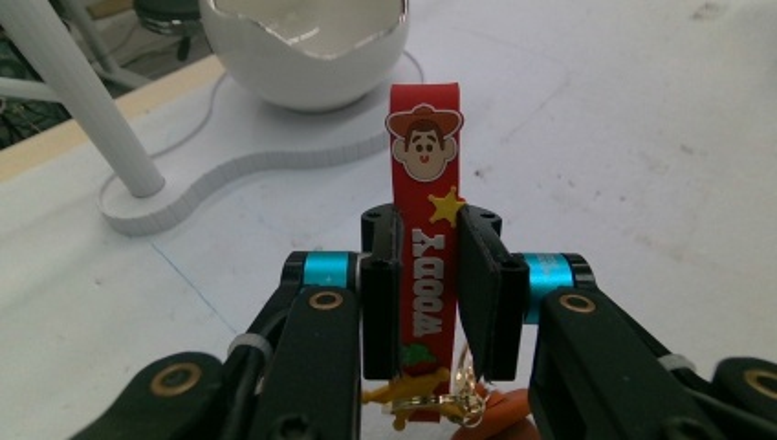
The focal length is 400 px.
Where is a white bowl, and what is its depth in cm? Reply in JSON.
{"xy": [319, 59], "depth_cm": 22.8}
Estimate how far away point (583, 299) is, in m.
0.07
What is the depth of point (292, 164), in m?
0.27
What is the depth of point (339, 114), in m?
0.29
